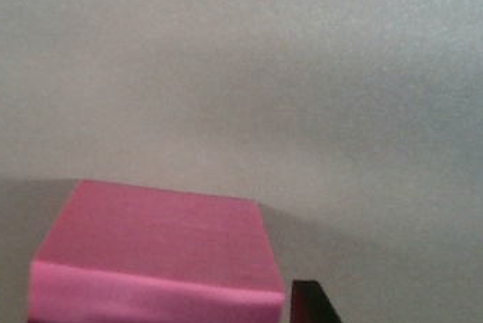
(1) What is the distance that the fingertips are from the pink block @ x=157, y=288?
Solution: Close to 4.9 centimetres.
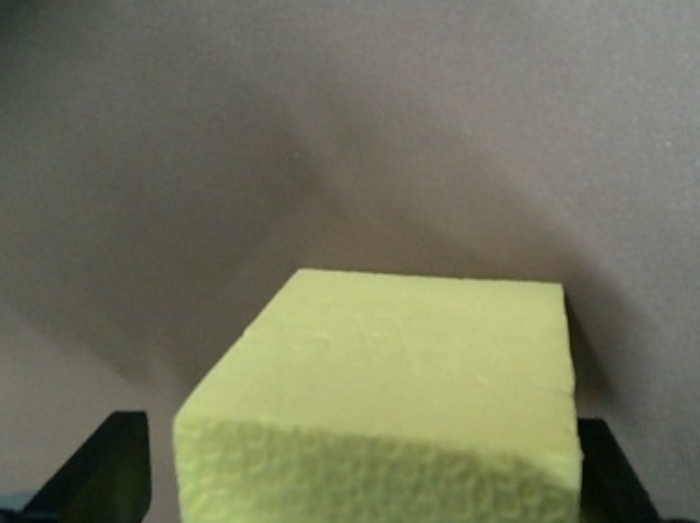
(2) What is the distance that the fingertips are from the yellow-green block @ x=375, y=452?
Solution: Close to 7.2 centimetres.
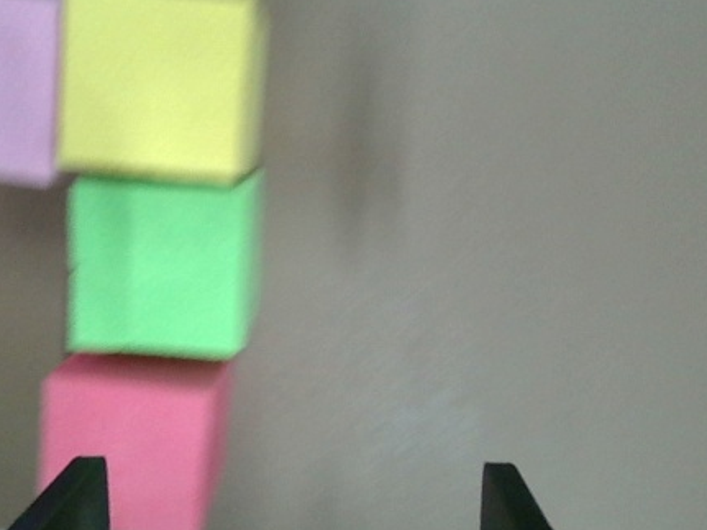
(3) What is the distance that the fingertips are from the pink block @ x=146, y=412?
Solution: Close to 8.2 centimetres.
